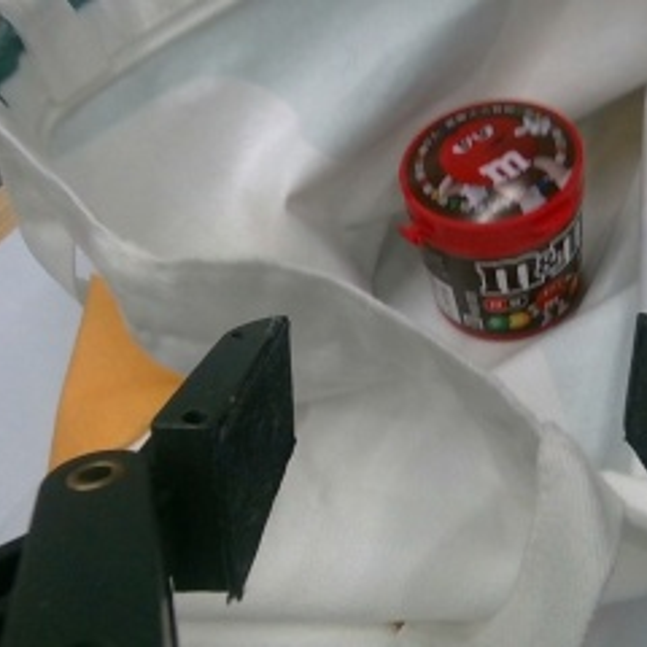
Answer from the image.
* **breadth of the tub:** 2.3 inches
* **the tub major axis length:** 3.6 inches
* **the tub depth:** 7.4 inches
